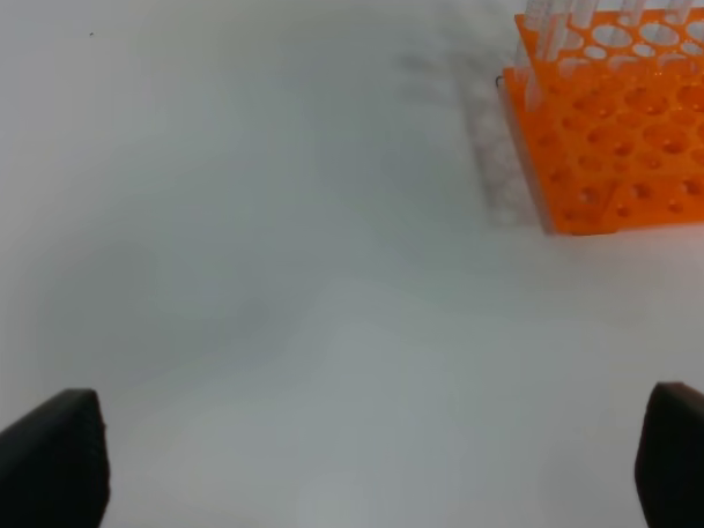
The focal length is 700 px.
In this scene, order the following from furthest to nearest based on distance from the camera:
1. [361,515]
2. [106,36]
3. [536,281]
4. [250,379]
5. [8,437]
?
[106,36]
[536,281]
[250,379]
[361,515]
[8,437]

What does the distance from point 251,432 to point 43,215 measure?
0.689 feet

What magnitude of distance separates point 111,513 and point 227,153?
0.842 feet

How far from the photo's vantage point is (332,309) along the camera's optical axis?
431mm

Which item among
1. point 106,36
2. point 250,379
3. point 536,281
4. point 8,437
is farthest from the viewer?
point 106,36

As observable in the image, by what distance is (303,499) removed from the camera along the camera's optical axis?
0.36 meters

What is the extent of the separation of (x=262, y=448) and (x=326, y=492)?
0.04m

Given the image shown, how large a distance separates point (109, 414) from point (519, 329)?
0.24 metres

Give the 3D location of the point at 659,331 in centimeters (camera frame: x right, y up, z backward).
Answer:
(18.8, -4.1, -43.1)

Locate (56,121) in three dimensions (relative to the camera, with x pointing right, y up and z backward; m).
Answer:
(-0.216, 0.104, -0.519)

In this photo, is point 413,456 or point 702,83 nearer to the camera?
point 413,456

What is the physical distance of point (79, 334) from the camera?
0.41 metres

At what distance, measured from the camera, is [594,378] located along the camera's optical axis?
0.41m

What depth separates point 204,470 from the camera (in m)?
0.37

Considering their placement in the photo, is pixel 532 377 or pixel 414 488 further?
pixel 532 377

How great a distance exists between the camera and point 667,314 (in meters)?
0.44

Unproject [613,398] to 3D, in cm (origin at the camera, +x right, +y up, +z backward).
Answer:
(14.9, -7.7, -40.3)

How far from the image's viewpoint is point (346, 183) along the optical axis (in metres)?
0.49

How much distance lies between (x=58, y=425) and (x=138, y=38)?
537 mm

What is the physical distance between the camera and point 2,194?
0.47m

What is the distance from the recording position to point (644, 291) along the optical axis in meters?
0.45

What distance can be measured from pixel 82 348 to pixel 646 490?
35.2 cm

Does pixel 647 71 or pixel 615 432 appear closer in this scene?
pixel 615 432
